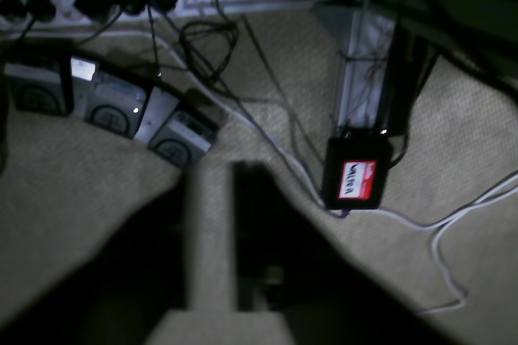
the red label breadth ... 5.7 cm
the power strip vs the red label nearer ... The power strip
